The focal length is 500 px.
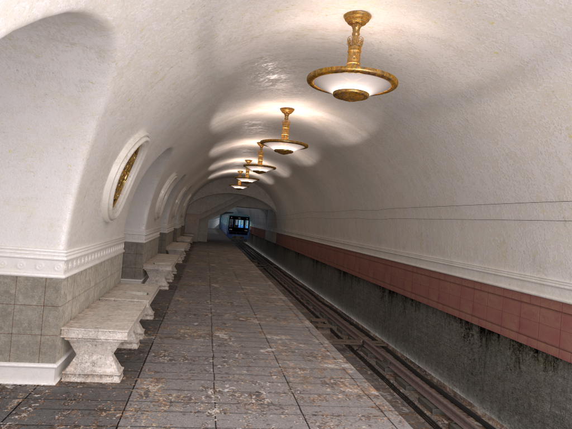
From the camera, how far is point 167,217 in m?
16.4

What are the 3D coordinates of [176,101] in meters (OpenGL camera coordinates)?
(-1.43, 1.48, -6.50)

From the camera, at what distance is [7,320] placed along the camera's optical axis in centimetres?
447

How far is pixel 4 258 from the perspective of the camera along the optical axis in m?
4.47

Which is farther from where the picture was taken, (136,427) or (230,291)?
(230,291)

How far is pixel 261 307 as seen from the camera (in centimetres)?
943

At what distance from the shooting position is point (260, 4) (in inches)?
190

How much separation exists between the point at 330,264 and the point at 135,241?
8.15 metres

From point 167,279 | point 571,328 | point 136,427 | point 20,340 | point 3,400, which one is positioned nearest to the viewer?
point 136,427

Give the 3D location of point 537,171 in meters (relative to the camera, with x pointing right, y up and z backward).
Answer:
(3.12, 0.53, -6.14)

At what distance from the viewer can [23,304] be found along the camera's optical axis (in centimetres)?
449

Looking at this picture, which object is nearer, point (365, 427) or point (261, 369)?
point (365, 427)

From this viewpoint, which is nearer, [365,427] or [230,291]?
[365,427]

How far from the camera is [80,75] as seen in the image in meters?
3.92

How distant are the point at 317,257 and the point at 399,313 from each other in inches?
319

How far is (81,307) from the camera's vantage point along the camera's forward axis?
17.6 ft

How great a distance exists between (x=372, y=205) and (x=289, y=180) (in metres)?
8.48

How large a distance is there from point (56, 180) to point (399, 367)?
689cm

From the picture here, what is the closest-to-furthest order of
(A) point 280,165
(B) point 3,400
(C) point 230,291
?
(B) point 3,400
(C) point 230,291
(A) point 280,165

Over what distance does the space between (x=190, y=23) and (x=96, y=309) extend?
3264 millimetres

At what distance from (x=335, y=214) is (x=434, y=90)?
972 cm

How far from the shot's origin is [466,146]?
7314 millimetres

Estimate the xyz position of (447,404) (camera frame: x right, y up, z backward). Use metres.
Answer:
(2.36, -2.78, -7.24)
